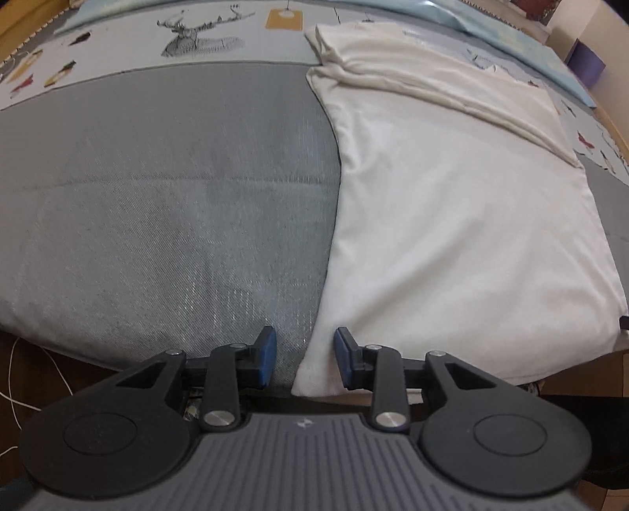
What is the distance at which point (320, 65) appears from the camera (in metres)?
0.311

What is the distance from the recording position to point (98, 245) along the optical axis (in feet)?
0.609

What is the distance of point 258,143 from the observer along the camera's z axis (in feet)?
0.784

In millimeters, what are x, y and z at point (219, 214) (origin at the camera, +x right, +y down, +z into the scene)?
(-64, -36, 207)

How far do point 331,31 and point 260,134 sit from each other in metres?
0.245

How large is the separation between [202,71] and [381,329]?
338mm

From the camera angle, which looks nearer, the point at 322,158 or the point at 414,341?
the point at 414,341

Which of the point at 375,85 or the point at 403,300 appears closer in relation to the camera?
the point at 403,300

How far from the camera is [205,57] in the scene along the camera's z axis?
29.5 centimetres

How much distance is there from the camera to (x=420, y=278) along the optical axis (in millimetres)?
196

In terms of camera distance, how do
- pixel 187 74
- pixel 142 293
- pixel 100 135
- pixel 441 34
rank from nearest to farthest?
pixel 142 293, pixel 100 135, pixel 187 74, pixel 441 34

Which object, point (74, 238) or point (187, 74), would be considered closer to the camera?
point (74, 238)

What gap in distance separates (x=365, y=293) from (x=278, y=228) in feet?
0.249

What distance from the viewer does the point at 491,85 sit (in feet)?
1.174

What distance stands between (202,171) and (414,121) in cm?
22.2

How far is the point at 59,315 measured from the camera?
0.159 metres

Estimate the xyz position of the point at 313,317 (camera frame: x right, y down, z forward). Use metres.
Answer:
(0.005, 0.034, 0.185)

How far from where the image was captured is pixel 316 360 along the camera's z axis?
0.534 ft

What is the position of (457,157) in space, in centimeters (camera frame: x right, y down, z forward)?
(15.6, -11.0, 26.1)

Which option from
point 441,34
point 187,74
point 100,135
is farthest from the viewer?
point 441,34

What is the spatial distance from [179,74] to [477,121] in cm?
38.0

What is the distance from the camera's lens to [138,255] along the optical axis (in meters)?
0.187

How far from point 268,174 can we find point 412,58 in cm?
31.8
